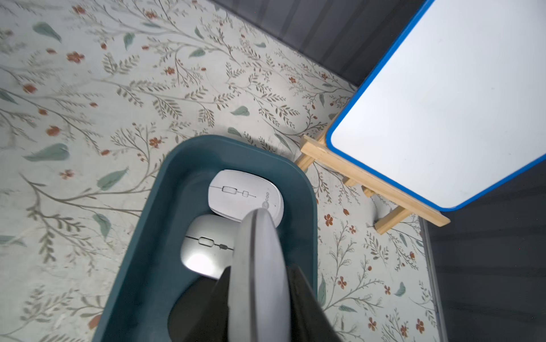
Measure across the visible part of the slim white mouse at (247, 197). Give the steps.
Real span ~ 9.0 cm
Opposite edges: (208, 188), (283, 207)
Span in pixels = sqrt((283 - 208)**2 + (207 - 188)**2) = 77 px
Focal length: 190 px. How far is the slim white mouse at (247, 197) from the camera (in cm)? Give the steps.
Distance from the camera = focal length * real span / span in pixels = 190 * 9.0 / 77 = 22.2 cm
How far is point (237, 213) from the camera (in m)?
0.214
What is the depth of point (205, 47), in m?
0.321
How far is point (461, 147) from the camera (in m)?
0.195
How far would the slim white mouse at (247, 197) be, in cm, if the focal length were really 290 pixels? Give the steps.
Distance from the camera = focal length * real span / span in pixels = 290 * 9.0 / 77 = 33.9 cm
